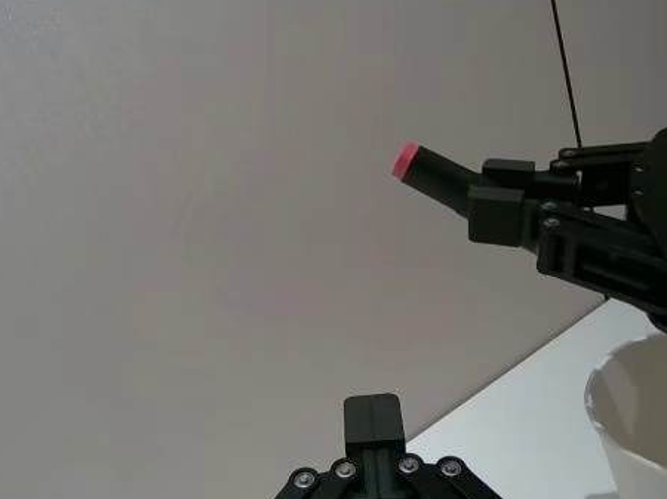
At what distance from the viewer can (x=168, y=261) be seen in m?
0.314

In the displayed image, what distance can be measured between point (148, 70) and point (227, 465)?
0.745 feet

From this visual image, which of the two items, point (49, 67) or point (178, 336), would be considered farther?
point (178, 336)

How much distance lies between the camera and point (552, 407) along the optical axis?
1.321 ft

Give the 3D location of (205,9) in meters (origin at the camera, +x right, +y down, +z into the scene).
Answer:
(-0.067, -0.125, 0.298)

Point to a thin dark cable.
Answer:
(558, 24)

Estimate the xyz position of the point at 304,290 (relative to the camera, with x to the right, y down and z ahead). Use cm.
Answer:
(-1.7, 2.5, 35.6)

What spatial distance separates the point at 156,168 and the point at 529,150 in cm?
26.8

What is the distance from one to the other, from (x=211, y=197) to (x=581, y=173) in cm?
19.4

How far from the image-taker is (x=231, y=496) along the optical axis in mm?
357

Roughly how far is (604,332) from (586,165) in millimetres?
309

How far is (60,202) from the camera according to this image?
0.930 ft

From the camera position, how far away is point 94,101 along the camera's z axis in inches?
11.10

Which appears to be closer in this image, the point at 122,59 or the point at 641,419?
the point at 641,419

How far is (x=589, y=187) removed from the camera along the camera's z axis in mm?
198

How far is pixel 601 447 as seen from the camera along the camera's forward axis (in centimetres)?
36.2

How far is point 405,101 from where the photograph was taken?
1.200 feet

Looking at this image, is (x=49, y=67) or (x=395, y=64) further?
(x=395, y=64)
